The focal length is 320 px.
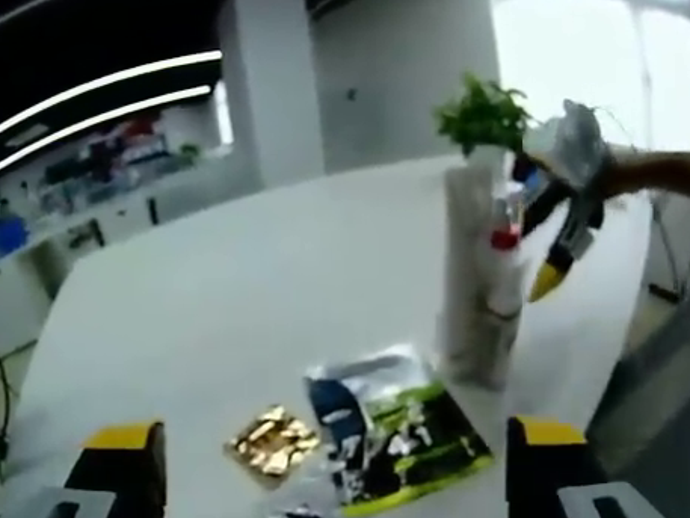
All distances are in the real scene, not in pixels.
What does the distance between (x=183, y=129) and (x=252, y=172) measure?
6.850ft

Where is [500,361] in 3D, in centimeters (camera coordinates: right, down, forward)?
(13.2, 8.3, 23.7)

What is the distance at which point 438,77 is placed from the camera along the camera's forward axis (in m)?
2.25

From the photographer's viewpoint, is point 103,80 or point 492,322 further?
point 103,80

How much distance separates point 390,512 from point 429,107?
9.137 ft

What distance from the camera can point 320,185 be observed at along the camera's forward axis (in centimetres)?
113.8

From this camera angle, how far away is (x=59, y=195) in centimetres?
262.9

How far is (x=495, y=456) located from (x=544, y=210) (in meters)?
0.25

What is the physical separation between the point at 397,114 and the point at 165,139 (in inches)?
122.28

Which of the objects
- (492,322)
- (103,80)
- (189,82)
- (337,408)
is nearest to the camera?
(492,322)

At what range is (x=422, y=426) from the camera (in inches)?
8.83

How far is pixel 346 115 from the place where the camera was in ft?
10.27

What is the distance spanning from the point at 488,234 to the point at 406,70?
277.2cm

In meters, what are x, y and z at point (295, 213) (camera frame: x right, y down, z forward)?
(-0.127, -0.118, 0.820)

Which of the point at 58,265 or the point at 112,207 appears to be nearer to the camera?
the point at 112,207

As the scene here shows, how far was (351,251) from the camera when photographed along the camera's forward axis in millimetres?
561

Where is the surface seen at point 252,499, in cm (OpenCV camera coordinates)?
(-6.4, 17.1, 17.6)

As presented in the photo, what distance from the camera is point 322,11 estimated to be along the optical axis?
108.01 inches

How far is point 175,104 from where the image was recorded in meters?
3.62

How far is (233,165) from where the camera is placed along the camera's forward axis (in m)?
2.78

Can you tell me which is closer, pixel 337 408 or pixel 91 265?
pixel 337 408

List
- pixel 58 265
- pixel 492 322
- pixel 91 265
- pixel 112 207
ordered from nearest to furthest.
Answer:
pixel 492 322, pixel 91 265, pixel 112 207, pixel 58 265

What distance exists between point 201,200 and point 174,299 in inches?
99.73
